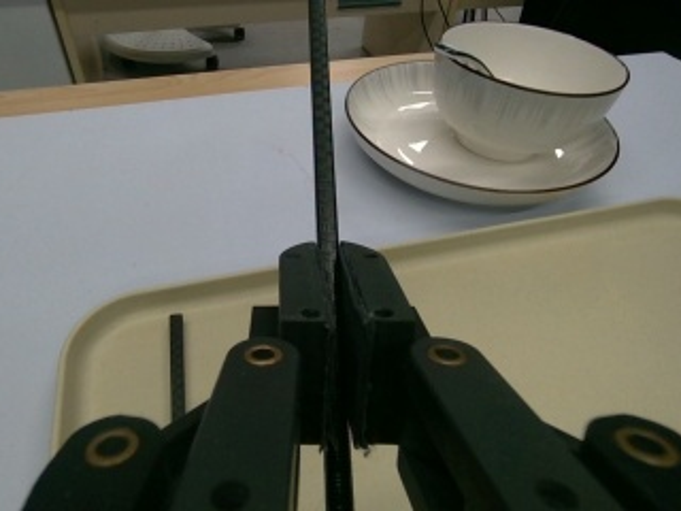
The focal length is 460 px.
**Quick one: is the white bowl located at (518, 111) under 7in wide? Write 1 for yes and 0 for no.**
1

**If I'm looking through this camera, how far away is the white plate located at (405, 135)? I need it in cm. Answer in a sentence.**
The estimated depth of the white plate located at (405, 135) from the camera is 33.9cm.

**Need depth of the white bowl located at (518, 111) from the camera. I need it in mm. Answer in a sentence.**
In camera coordinates, the white bowl located at (518, 111) has a depth of 262mm.

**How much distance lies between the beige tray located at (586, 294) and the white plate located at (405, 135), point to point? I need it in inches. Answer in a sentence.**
From the beige tray located at (586, 294) to the white plate located at (405, 135) it is 6.4in.

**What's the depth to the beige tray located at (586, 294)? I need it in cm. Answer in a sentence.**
In camera coordinates, the beige tray located at (586, 294) has a depth of 23.8cm.

